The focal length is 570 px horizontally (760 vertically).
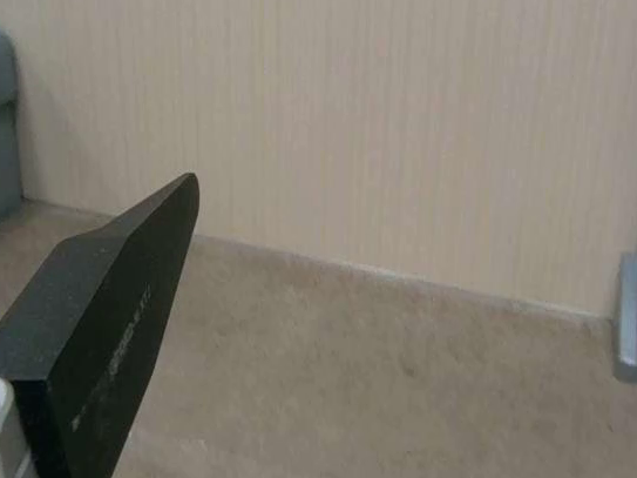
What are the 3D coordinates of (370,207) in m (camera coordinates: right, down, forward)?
(0.095, -0.043, 1.023)

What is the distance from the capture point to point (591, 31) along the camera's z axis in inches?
30.38

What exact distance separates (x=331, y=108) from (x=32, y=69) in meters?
0.59

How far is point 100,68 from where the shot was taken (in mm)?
1080

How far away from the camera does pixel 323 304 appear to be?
3.363 feet

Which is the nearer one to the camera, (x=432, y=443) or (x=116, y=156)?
(x=432, y=443)

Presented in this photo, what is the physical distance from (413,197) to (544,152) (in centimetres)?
23.0

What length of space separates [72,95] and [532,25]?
84.4 cm

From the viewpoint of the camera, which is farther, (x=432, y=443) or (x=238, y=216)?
(x=238, y=216)

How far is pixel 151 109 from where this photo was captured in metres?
1.08

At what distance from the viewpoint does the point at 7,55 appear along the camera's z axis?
113.1 centimetres

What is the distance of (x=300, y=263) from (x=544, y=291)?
0.45 m

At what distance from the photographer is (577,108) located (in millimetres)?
826

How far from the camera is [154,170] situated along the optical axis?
3.753 feet

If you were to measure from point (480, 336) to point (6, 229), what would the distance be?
3.005 ft

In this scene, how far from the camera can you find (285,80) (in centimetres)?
96.8

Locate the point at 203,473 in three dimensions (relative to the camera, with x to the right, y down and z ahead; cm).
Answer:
(-14.2, 22.2, 76.4)

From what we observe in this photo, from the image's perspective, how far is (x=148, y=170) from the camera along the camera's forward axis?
1.15 meters

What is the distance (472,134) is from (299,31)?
0.31 meters

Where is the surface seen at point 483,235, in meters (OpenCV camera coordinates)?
(0.289, -0.004, 0.977)

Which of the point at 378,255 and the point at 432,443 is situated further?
the point at 378,255
